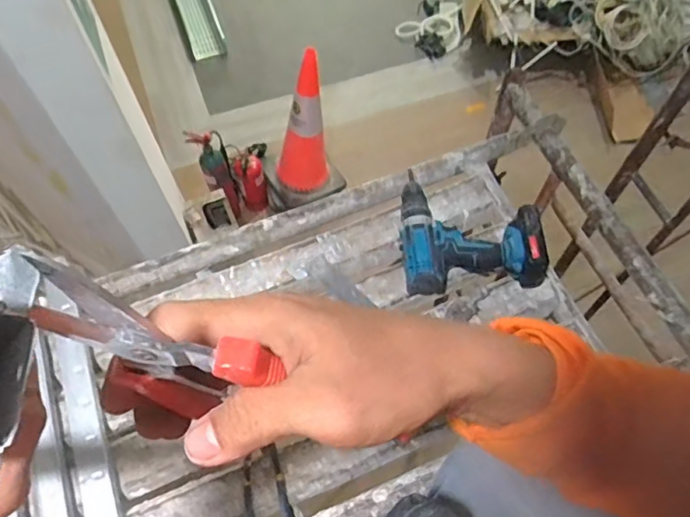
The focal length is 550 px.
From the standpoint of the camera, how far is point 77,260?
214.4cm

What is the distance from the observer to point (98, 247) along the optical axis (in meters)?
2.078

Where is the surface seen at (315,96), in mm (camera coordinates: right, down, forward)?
(-125, -695, 2478)

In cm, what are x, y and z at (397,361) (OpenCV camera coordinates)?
(2.1, 4.2, 22.0)

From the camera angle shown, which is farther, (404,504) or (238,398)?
(404,504)

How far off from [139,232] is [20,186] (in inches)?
15.04

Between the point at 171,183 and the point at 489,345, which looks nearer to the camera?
the point at 489,345

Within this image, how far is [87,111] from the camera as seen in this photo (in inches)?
63.15

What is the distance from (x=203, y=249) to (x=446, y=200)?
1.334 feet

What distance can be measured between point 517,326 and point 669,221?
1.267 metres

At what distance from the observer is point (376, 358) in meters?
0.216

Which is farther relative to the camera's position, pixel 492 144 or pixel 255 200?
pixel 255 200

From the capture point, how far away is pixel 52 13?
4.598 feet

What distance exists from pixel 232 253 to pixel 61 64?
36.86 inches

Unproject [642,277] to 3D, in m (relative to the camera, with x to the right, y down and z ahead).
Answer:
(0.464, 0.031, 0.853)

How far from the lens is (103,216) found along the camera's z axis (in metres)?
1.928

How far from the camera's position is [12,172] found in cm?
177.3

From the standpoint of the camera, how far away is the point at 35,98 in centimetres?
152.6

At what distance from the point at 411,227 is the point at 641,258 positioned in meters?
0.365

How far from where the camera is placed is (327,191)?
9.292ft

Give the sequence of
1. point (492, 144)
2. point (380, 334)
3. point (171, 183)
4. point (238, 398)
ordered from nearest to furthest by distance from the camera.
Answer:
1. point (238, 398)
2. point (380, 334)
3. point (492, 144)
4. point (171, 183)

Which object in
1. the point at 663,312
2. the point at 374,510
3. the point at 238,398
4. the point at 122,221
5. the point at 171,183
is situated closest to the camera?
the point at 238,398

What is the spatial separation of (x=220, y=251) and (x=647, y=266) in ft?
2.207
